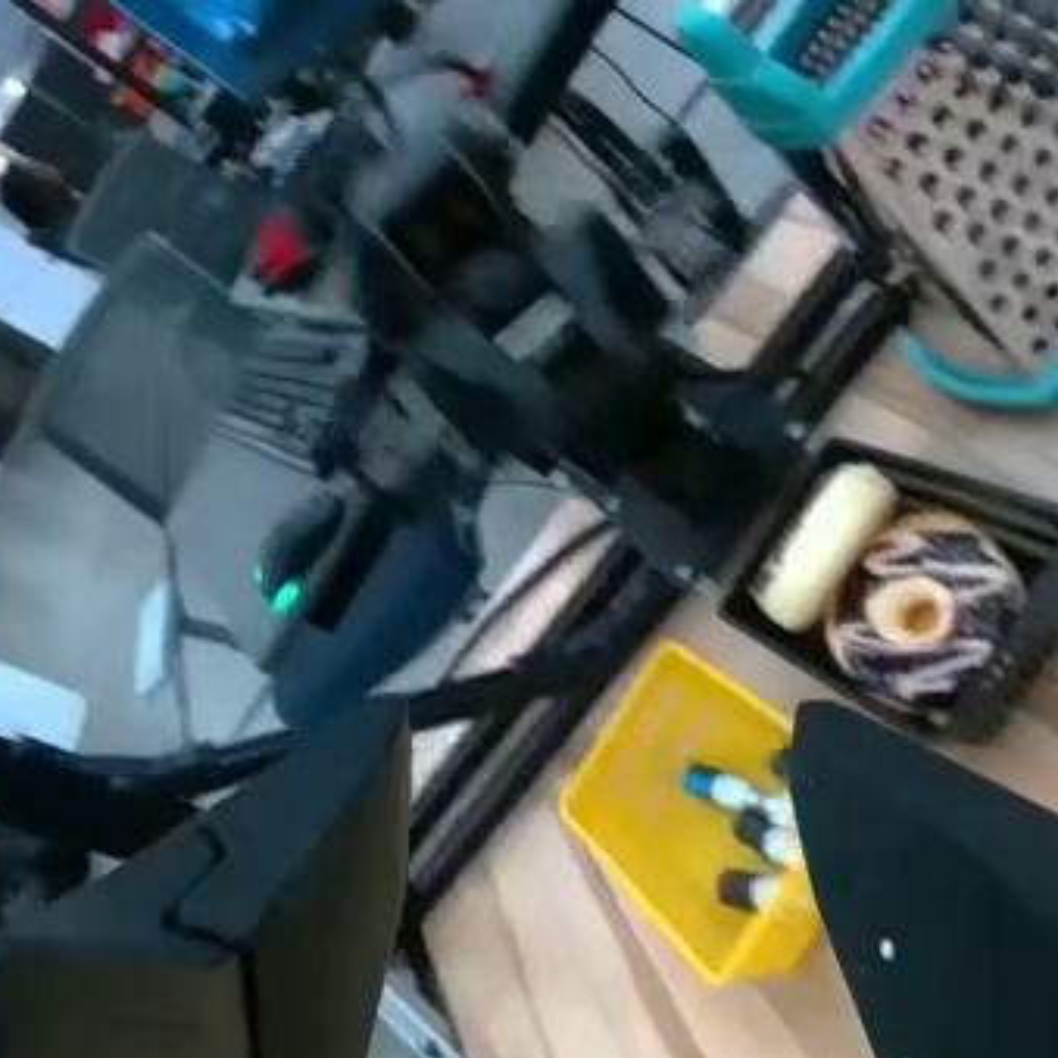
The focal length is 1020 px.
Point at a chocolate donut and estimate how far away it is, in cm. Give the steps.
Location: (928, 603)
Opposite edges: (868, 695), (979, 529)
Size in pixels = √((979 - 868)² + (695 - 529)²) = 200 px
True size ≈ 8.4 cm
Distance from the camera = focal length × true size / size in pixels = 1020 × 8.4 / 200 = 42.8 cm
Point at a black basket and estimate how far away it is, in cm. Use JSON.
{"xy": [1025, 519], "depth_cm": 42.6}
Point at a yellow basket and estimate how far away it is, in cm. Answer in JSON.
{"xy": [685, 722], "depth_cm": 55.8}
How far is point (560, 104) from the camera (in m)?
0.976
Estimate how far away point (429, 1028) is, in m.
0.620
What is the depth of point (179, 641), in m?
1.928
